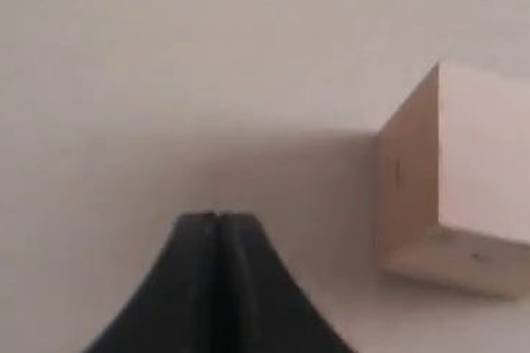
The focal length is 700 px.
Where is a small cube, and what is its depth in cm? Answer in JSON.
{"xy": [496, 204], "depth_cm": 30.1}
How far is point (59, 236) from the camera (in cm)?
34.5
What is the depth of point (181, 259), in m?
0.097
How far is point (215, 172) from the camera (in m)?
0.373
